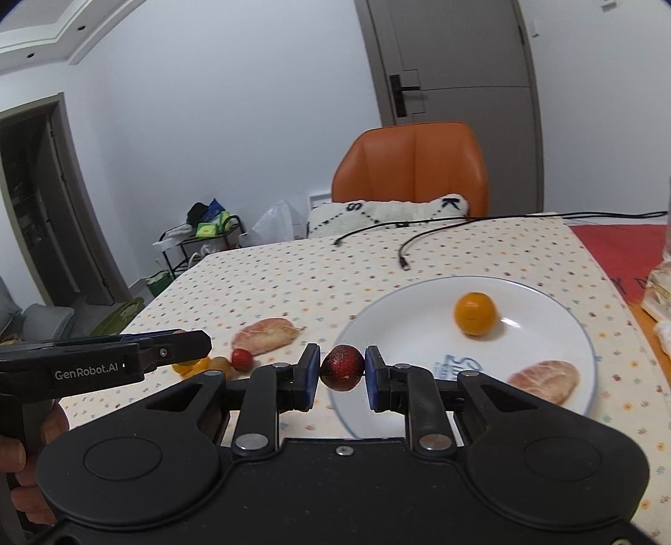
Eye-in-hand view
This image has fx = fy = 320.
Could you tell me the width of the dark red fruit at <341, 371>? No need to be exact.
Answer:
For the dark red fruit at <341, 371>, the width is 16 millimetres.
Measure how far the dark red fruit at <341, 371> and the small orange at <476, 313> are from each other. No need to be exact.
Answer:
A straight line from the dark red fruit at <341, 371> to the small orange at <476, 313> would be 178 millimetres long.
